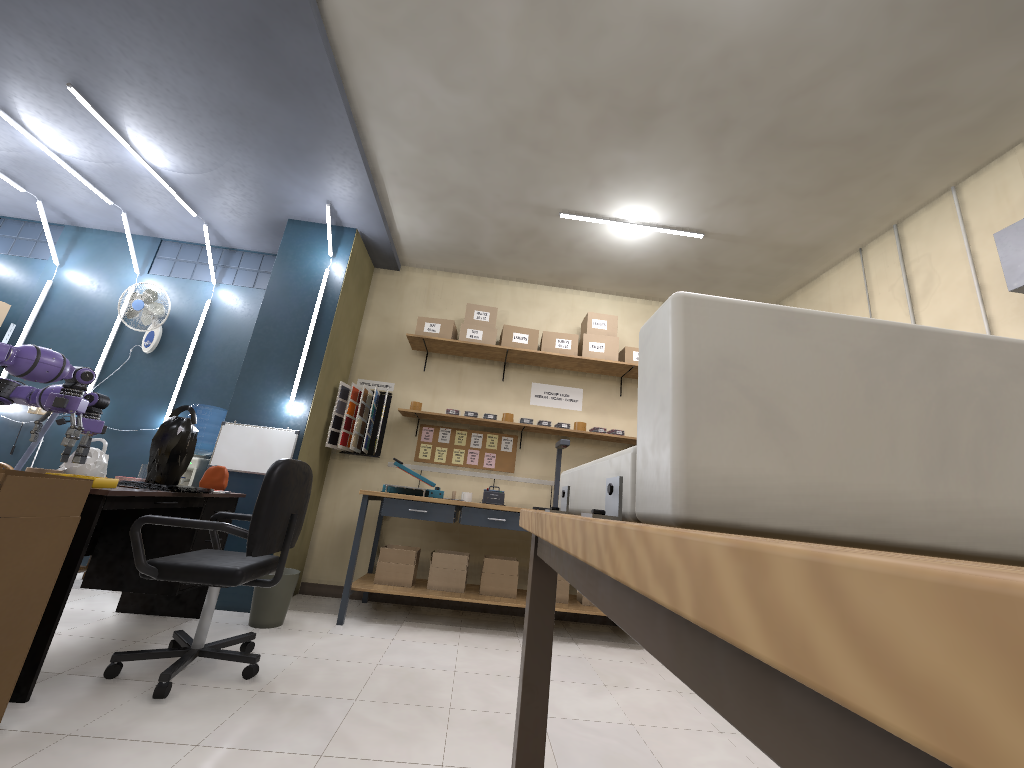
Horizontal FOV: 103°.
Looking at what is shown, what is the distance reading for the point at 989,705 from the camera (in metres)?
0.058

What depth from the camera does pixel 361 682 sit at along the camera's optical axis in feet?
6.215

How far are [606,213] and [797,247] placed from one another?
62.10 inches

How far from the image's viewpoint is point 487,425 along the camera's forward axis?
12.192ft

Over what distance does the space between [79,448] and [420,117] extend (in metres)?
2.414

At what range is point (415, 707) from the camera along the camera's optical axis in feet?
5.661

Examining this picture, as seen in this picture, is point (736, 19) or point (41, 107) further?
point (41, 107)

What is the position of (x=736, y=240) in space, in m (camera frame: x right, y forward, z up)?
(1.793, 3.266, 1.146)

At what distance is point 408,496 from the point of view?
2.868m

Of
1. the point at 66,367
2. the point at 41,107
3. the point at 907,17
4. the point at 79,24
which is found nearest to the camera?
the point at 66,367

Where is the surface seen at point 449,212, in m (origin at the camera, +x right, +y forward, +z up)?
(-0.507, 3.318, 1.392)

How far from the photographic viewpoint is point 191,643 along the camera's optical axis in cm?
188.8

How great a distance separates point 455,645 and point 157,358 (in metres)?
3.606

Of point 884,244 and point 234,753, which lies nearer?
point 234,753

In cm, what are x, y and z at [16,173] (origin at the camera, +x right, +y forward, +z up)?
(-403.7, 333.1, 171.5)

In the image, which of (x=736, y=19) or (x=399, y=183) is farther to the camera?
(x=399, y=183)

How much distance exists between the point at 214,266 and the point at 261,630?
3383 millimetres

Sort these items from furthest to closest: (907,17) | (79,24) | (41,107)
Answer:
(41,107)
(79,24)
(907,17)

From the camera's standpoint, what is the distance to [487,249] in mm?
3745

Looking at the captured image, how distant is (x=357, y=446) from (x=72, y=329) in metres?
2.880

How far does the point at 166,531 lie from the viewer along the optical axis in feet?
7.426

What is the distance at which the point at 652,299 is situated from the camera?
4.270 m

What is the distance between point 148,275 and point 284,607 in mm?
3481
